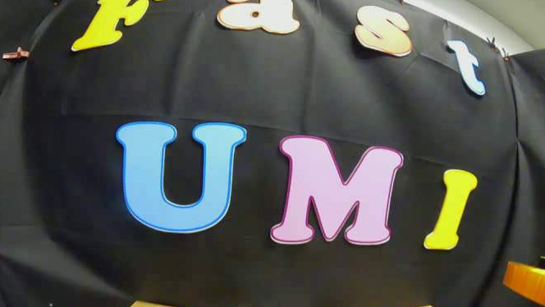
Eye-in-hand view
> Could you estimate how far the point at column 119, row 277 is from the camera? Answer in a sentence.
Looking through the camera, the point at column 119, row 277 is about 23.5 in away.
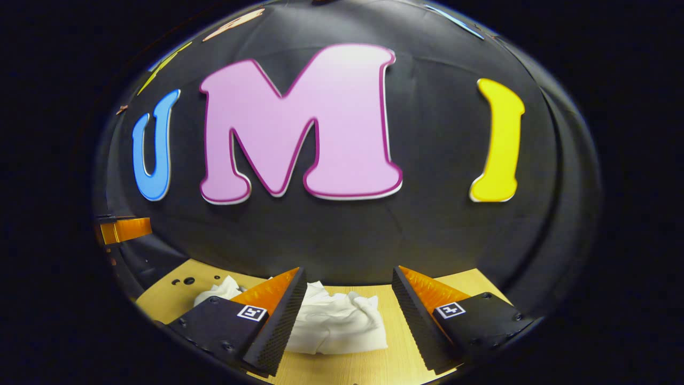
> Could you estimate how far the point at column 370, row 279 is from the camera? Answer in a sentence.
Looking through the camera, the point at column 370, row 279 is about 15.3 in away.
